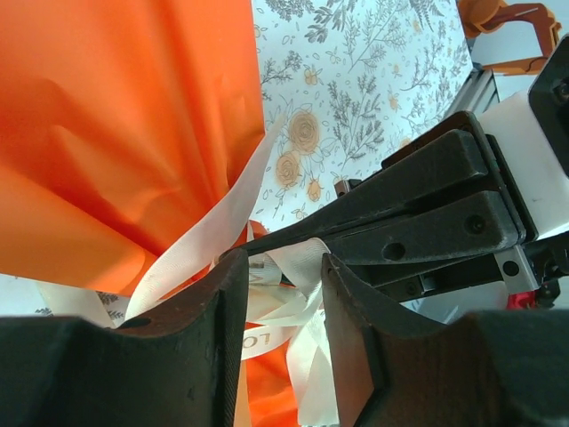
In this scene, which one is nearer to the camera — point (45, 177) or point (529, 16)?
point (45, 177)

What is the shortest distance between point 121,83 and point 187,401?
6.98 inches

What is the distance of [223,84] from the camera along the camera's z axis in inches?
7.46

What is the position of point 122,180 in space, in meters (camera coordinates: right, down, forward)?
(-0.093, -0.020, 0.202)

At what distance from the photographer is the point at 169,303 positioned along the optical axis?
0.292ft

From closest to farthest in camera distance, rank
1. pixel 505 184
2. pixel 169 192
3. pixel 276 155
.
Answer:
pixel 505 184 < pixel 169 192 < pixel 276 155

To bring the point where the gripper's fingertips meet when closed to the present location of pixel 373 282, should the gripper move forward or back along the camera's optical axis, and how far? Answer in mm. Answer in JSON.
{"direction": "forward", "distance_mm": 29}

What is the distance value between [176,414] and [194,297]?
33mm

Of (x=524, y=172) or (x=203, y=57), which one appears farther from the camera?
(x=203, y=57)

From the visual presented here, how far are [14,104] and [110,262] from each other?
0.09 metres

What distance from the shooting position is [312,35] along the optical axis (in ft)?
1.07

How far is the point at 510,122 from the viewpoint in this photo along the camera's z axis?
0.460 feet

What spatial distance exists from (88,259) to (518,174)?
0.20 m

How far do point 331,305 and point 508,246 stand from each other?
0.07m

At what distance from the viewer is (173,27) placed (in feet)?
0.58

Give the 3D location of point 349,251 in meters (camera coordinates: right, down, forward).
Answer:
(0.030, 0.016, 0.152)

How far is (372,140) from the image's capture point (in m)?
0.39

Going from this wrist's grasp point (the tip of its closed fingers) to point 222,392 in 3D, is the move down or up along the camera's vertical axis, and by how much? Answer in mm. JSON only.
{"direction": "down", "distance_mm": 29}

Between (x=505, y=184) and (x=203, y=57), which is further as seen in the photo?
(x=203, y=57)

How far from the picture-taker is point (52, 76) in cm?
17.1

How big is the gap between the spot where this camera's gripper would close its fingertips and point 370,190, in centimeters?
4.8

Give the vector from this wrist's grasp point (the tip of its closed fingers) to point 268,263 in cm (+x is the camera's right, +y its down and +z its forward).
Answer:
(-0.7, 0.4, 1.0)

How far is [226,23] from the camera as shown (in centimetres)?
18.8

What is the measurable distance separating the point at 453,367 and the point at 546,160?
0.426ft

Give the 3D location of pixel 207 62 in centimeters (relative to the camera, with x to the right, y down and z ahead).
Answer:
(-3.9, -8.0, 18.3)

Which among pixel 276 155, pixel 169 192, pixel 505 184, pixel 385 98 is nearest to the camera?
pixel 505 184

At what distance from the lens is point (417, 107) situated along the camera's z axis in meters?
0.45
